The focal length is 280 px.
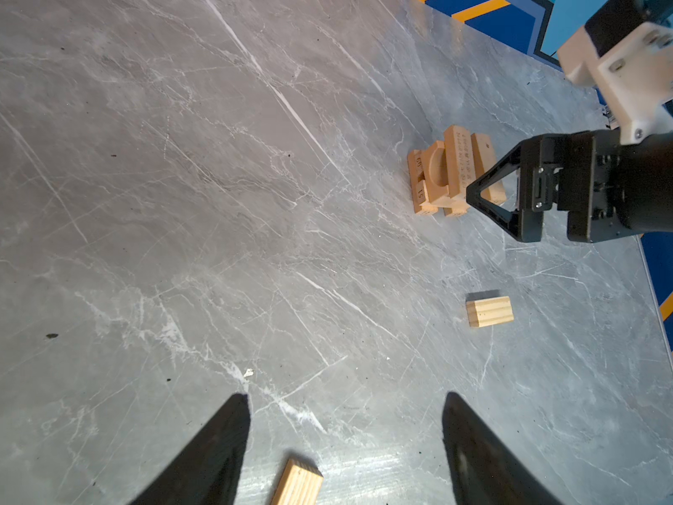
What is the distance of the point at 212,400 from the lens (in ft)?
0.765

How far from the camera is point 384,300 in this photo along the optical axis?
30.6 cm

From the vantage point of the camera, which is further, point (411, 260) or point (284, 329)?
point (411, 260)

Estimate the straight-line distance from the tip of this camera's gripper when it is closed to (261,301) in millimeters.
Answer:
181

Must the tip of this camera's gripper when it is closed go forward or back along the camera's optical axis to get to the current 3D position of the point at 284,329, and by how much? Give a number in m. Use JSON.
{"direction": "forward", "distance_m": 0.169}

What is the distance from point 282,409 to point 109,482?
120 millimetres

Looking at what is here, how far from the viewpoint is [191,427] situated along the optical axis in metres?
0.225

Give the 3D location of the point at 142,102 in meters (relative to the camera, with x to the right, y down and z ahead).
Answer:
(-0.176, -0.128, 0.262)

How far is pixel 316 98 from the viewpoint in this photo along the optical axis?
0.331 metres

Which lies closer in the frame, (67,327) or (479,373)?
(67,327)

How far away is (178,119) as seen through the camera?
270mm

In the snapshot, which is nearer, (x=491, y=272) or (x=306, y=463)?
(x=306, y=463)

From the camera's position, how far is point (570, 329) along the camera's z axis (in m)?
0.403

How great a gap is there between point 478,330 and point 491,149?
0.660ft

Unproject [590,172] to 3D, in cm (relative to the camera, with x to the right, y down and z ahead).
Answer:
(15.8, -4.6, 16.9)

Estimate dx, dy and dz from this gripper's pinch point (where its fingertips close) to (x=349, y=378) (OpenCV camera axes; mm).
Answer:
(10, 65, 180)

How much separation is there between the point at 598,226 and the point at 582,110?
576 millimetres

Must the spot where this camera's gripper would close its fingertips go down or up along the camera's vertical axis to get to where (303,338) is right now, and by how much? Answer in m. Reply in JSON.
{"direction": "down", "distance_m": 0.026}

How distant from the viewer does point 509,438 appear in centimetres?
32.6

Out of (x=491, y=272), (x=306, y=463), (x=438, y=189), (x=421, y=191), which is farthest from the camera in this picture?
(x=491, y=272)

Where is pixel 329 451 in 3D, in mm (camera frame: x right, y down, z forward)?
(-5, 165, 256)

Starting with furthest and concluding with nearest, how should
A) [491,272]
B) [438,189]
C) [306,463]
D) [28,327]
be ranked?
[491,272], [438,189], [306,463], [28,327]

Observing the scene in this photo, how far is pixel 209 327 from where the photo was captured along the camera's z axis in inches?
9.57

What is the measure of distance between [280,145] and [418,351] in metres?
0.255

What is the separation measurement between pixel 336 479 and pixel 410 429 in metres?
0.084

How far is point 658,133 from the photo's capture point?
171 millimetres

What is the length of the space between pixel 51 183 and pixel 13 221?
1.35 inches
